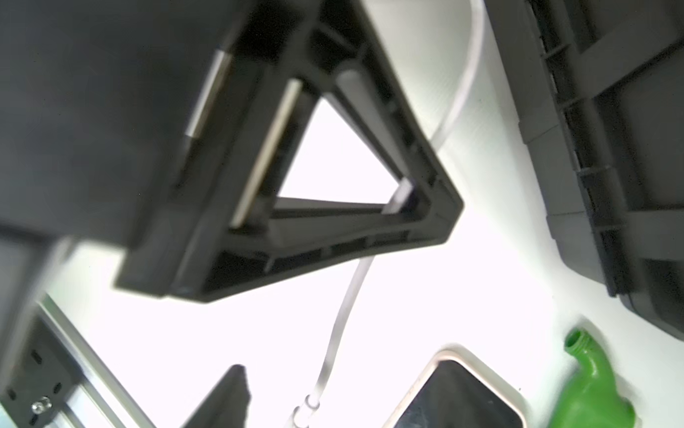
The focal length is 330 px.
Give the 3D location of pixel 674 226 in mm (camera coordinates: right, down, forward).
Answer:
(124, 4, 126)

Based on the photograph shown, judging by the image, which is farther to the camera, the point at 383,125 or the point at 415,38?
the point at 415,38

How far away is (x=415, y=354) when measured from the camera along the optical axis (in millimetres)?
269

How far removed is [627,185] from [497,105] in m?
0.14

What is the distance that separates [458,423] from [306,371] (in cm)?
22.1

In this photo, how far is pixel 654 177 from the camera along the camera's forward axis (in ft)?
0.45

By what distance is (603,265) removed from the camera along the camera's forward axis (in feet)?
0.53

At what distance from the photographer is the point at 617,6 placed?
130mm

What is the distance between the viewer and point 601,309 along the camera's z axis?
0.25 m

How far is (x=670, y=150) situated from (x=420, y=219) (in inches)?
4.30

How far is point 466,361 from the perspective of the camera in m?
0.26

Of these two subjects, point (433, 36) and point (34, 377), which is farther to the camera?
point (34, 377)

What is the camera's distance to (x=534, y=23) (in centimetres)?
16.7

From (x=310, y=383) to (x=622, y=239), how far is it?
232mm

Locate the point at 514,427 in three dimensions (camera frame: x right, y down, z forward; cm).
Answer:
(12.5, 14.3, 25.1)

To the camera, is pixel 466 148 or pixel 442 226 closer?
pixel 442 226

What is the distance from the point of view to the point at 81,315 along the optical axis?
1.048ft
